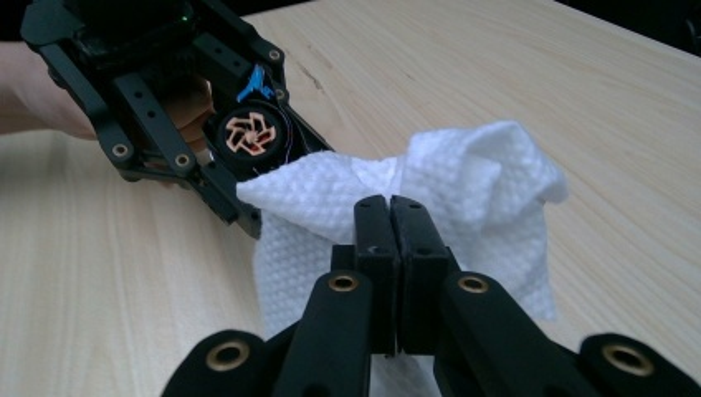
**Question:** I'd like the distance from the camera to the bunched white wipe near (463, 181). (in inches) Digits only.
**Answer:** 3.6

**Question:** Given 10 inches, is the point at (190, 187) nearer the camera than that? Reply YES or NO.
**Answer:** YES.

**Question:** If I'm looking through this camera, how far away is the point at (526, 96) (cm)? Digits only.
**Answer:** 30.8

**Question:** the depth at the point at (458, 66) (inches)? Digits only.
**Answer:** 13.6

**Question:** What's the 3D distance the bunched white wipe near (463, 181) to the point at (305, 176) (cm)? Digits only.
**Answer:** 4.2

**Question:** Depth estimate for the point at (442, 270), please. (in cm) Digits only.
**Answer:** 7.2

